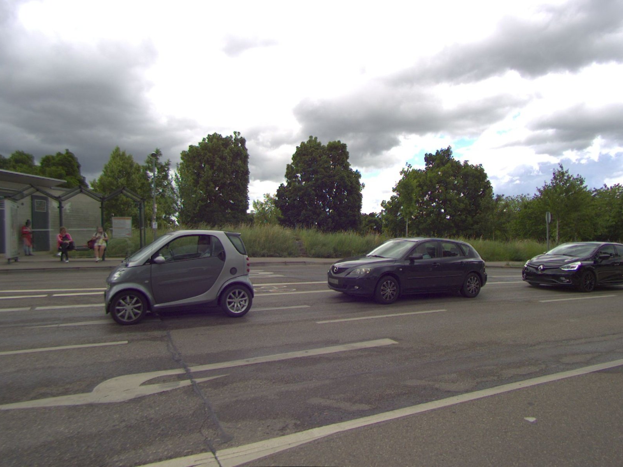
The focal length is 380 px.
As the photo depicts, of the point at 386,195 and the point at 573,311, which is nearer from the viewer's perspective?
the point at 573,311

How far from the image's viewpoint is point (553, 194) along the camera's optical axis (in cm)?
2920

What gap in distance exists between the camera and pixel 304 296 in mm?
8452

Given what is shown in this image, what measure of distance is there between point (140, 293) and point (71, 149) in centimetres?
4080

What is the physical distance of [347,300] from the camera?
323 inches

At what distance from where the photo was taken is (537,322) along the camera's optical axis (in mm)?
6664

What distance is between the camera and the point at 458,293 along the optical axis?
9416 mm

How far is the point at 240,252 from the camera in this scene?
6.98 meters

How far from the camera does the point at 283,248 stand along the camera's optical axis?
67.5 ft

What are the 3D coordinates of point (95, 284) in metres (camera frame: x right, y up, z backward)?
(-5.45, -1.23, -9.45)

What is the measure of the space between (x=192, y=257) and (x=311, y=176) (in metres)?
24.9

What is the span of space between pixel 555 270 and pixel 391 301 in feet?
20.0

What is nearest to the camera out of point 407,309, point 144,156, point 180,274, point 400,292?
point 180,274

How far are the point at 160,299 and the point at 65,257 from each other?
1088 centimetres

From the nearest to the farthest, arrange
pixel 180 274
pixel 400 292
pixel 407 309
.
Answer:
pixel 180 274 < pixel 407 309 < pixel 400 292

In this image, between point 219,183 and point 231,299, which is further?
point 219,183

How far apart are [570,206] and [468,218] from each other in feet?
23.0

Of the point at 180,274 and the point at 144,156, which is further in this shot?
the point at 144,156

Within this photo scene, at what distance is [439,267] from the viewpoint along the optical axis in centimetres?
923

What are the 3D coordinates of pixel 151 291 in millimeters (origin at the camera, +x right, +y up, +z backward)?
(-2667, -934, -6290)

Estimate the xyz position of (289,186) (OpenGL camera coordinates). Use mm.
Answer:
(-1854, 3729, -32023)

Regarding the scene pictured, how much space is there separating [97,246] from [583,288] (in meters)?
16.7

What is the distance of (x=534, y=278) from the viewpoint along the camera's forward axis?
12.7m
